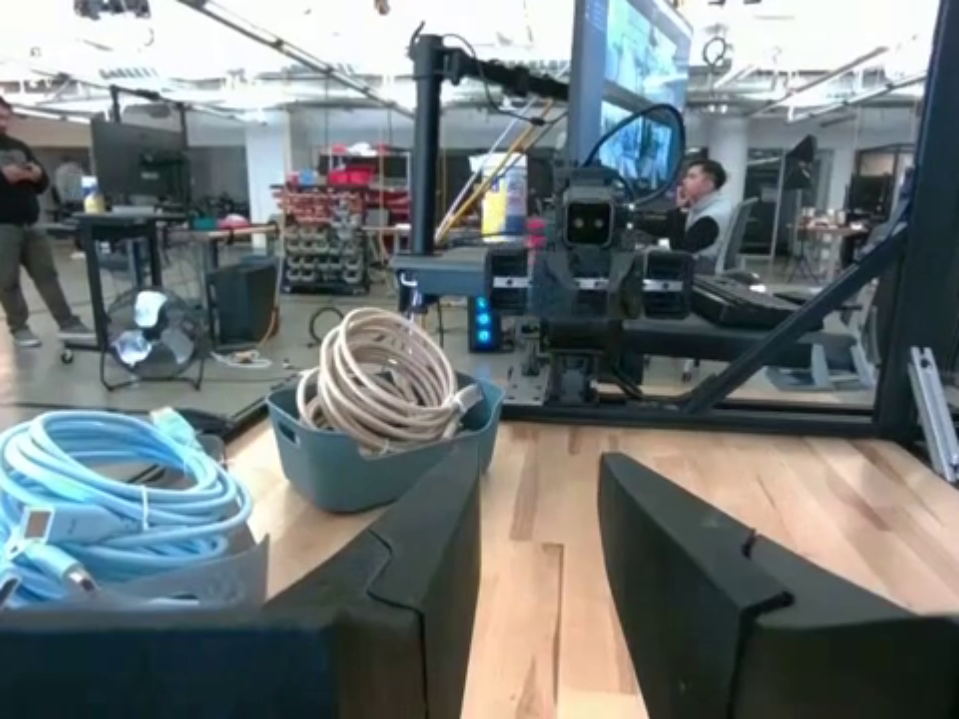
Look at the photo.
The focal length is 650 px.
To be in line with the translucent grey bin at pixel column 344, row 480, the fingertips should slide 4 inches to the left.
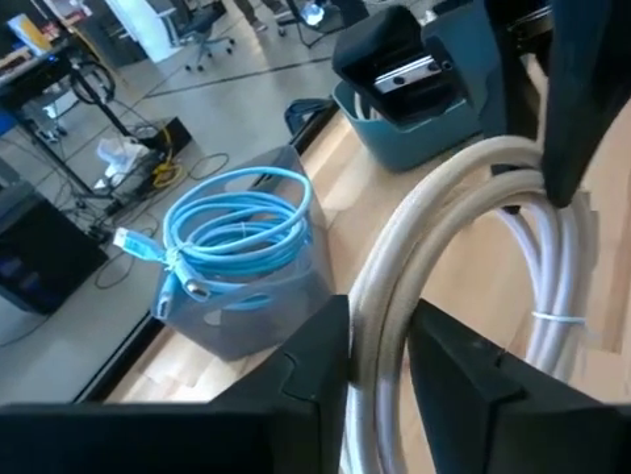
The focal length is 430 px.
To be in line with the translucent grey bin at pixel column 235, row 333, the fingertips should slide 4 inches to the left.
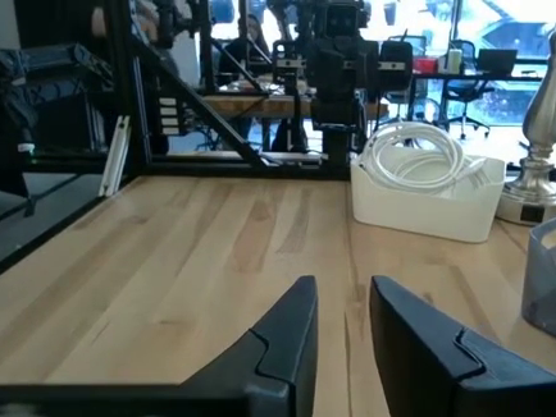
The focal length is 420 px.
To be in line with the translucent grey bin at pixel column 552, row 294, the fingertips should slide 8 inches to the right.
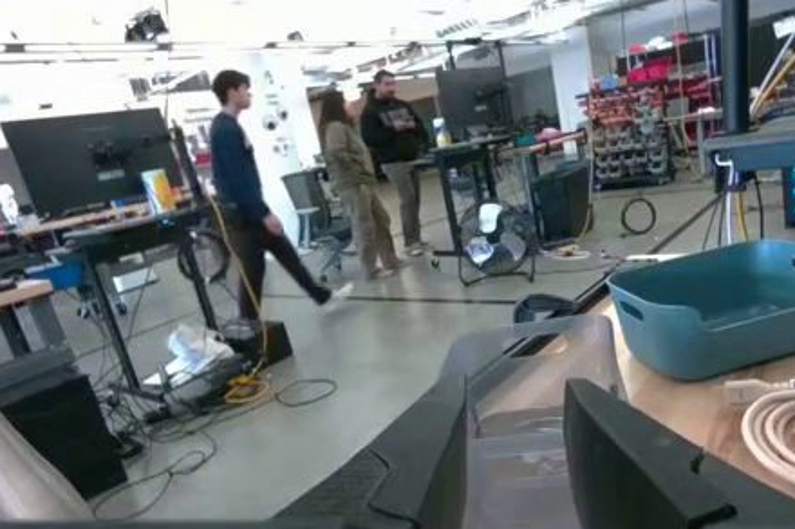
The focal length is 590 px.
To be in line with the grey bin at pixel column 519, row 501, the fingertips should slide 1 inch to the right.
